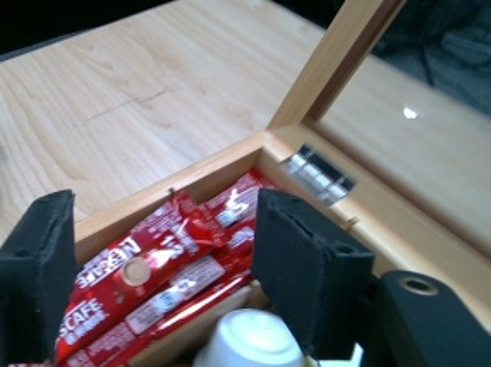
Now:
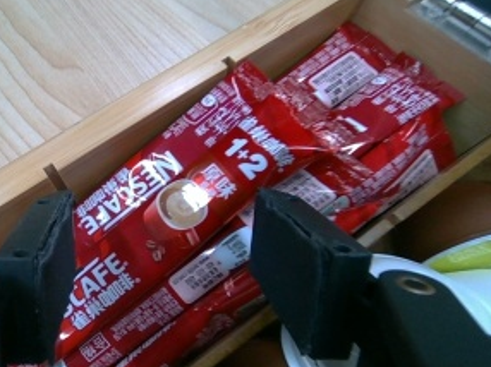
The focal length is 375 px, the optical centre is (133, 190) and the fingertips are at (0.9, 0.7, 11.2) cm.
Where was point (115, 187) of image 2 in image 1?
[100, 260]
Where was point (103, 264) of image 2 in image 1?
[88, 305]
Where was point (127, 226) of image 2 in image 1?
[104, 283]
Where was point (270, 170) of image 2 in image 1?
[185, 254]
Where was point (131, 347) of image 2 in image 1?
[101, 361]
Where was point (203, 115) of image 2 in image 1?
[154, 220]
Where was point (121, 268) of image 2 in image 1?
[98, 307]
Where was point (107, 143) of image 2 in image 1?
[97, 233]
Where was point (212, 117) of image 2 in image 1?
[159, 222]
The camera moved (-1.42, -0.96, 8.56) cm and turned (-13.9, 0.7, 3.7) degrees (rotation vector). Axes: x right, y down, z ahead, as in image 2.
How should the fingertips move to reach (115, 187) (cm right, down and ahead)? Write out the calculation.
In image 1: (100, 260)
Lens distortion: small, but there's too little parallax to triangulate reliably
Estimated depth ~ 12.3 cm
Right of the camera = (x - centre x) * depth / focal length = (115 - 133) * 12.3 / 375 = -0.6 cm
Down from the camera = (y - centre y) * depth / focal length = (187 - 190) * 12.3 / 375 = -0.1 cm
Offset = (right, down, depth) - fingertips = (-0.6, -0.1, 12.3) - (0.9, 0.7, 11.2) = (-1.5, -0.8, 1.1) cm
If I closed now, would that point be between the fingertips? maybe
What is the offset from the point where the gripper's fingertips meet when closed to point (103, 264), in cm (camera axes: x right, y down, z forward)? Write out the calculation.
In image 1: (88, 305)
Lens distortion: small
Without the rotation = (88, 305) rotated by (13.9, -0.7, -3.7) degrees = (90, 213)
Parallax in y = 213 - 264 = -51 px
Pixels from centre = 213 - 190 = 23 px
Depth = (focal length * move down - pixels from centre * move ahead) / parallax = (375 * (-0.96) - 23 * 8.56) / (-51) = (-360 - 196.88) / (-51) = -556.88 / (-51) = 10.9 cm
Right of the camera = (x - centre x) * depth / focal length = (103 - 133) * 10.9 / 375 = -0.9 cm
Down from the camera = (y - centre y) * depth / focal length = (264 - 190) * 10.9 / 375 = 2.2 cm
Offset = (right, down, depth) - fingertips = (-0.9, 2.2, 10.9) - (0.9, 0.7, 11.2) = (-1.8, 1.5, -0.3) cm
If I closed now, would that point be between the fingertips? maybe
